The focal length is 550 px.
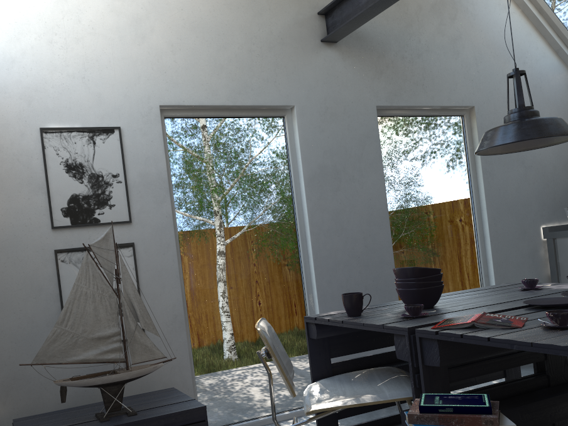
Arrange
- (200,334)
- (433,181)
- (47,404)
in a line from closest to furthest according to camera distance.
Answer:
(47,404), (200,334), (433,181)

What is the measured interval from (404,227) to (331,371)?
1.75 m

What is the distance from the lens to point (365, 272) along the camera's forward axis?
4054 mm

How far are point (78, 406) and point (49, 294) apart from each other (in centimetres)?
64

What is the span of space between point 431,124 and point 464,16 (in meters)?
0.94

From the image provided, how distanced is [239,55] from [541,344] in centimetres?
267

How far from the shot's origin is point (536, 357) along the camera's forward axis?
2.51 metres

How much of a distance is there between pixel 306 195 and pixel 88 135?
1515mm

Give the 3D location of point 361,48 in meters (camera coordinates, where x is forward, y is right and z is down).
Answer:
(4.26, 0.56, -1.20)

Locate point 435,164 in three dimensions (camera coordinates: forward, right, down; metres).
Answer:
(4.60, 1.18, -0.37)

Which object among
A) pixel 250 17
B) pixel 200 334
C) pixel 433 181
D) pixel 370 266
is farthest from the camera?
pixel 433 181

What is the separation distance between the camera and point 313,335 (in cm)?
285

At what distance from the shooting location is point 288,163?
3946mm

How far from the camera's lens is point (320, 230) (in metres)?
3.90

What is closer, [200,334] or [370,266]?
[200,334]

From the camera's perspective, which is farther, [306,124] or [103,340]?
[306,124]

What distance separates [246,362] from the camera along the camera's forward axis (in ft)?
11.8

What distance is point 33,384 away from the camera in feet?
9.33

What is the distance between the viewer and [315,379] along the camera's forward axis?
9.43 ft

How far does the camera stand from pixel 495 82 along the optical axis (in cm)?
491

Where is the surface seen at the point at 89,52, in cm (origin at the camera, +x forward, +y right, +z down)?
(324, -115, -96)

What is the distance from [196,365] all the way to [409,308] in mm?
1554

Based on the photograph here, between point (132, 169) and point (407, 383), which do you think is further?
point (132, 169)
